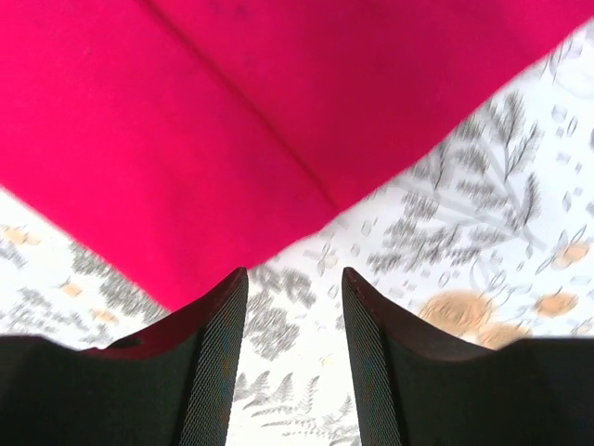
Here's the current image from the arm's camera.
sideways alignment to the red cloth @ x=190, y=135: 47 mm to the left
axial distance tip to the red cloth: 57 mm
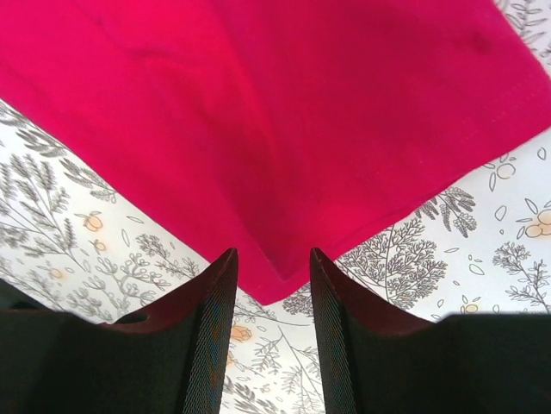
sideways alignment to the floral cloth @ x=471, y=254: 112 mm to the right
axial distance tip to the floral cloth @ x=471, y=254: 23 mm
